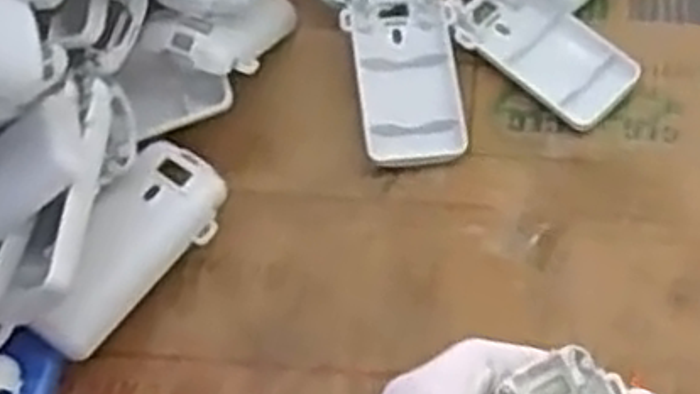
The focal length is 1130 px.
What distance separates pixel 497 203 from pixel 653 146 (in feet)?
0.257

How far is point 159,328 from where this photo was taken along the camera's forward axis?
19.56 inches

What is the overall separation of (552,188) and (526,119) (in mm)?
38

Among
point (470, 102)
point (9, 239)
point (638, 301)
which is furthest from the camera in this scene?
point (470, 102)

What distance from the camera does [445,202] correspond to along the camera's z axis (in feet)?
1.668

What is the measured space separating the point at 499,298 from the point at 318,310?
0.078m

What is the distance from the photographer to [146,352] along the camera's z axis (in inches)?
19.42

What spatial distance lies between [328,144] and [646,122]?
5.84 inches

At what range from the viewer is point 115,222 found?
47.3 cm

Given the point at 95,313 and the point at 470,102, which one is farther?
the point at 470,102

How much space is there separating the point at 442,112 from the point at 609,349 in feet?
0.426

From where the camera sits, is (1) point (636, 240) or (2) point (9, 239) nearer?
(2) point (9, 239)

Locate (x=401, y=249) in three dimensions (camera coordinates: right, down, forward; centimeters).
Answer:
(2.3, 2.3, 50.1)

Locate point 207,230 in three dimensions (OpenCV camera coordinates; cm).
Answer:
(-5.9, 1.4, 48.8)

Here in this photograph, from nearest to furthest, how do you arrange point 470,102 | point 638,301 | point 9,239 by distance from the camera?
point 9,239 < point 638,301 < point 470,102

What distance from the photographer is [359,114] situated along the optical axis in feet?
1.694

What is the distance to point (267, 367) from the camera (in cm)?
48.6

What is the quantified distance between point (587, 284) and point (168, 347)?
0.180m

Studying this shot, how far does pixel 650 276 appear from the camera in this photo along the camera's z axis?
48.5 centimetres

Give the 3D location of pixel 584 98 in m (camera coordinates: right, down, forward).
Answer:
(0.107, -0.045, 0.513)

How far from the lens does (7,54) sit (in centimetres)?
41.8

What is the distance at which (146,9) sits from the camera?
18.56 inches
